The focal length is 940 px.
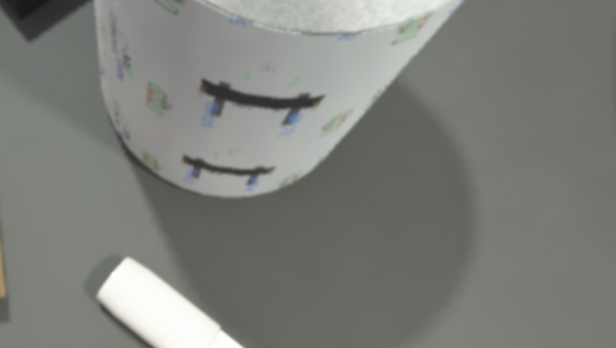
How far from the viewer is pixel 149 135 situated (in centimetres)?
20.5

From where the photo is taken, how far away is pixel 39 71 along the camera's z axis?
0.782ft

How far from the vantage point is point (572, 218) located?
0.26m

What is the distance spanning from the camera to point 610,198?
10.25 inches

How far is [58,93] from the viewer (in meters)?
0.24

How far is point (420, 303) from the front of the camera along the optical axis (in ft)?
0.80

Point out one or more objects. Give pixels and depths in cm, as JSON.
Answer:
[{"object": "plug", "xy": [181, 331], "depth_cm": 21.7}]

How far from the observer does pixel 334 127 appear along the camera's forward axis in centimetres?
18.7
